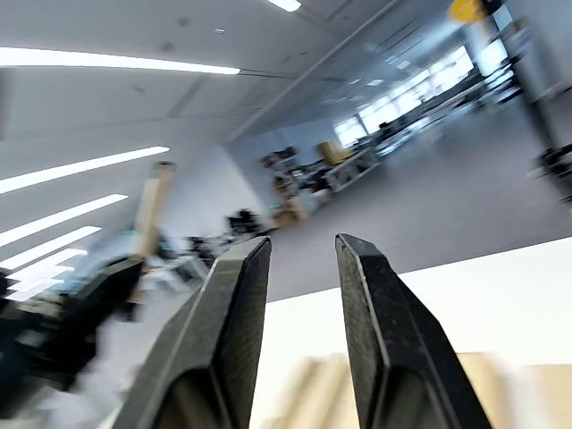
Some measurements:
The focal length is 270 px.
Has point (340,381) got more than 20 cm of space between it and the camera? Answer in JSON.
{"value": true}
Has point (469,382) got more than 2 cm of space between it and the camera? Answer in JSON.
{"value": true}
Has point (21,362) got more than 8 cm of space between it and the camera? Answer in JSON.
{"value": true}
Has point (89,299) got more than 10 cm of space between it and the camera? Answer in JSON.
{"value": true}
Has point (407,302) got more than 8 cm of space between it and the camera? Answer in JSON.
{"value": false}
